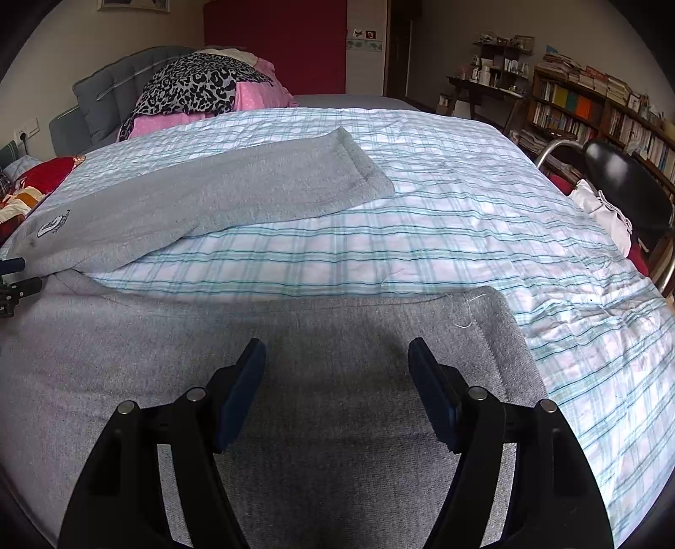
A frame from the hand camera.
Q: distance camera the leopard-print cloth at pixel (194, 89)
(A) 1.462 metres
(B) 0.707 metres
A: B
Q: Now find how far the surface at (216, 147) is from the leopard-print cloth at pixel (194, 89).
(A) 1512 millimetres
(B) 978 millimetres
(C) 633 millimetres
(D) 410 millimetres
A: C
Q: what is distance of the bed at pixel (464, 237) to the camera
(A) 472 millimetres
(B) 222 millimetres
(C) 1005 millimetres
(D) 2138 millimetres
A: B
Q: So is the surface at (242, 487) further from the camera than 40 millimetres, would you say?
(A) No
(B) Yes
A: B
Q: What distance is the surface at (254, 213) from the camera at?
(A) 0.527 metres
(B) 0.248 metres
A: B
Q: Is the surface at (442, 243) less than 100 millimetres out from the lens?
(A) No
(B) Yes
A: A
